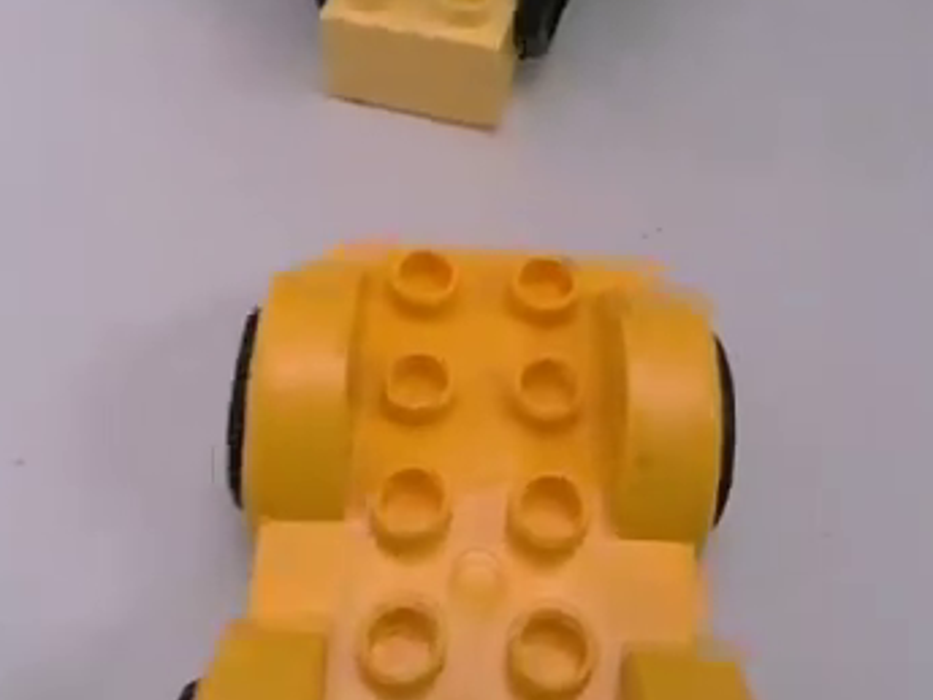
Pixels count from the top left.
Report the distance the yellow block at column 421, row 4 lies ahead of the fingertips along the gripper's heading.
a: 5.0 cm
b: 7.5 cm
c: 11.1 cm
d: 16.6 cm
c
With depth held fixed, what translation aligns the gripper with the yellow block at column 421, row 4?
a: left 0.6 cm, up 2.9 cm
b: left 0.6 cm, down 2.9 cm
a
